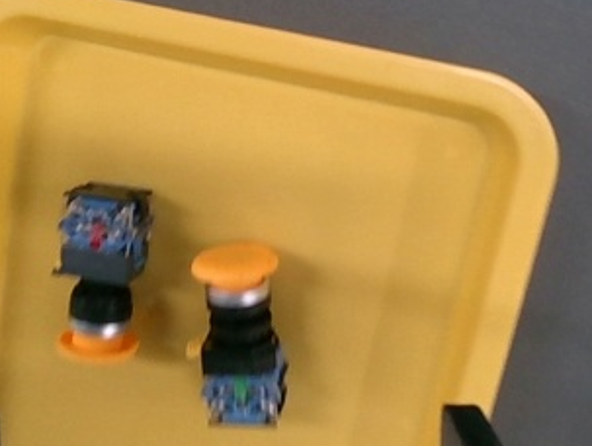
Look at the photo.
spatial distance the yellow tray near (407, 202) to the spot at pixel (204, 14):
13 centimeters
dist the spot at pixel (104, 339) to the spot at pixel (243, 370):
7 centimeters
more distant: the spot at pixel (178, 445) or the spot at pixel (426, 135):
the spot at pixel (178, 445)
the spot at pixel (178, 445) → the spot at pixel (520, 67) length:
25 centimeters
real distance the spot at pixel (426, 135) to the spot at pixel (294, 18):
8 centimeters
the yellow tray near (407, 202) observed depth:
34 centimeters
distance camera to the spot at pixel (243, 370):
34 centimeters
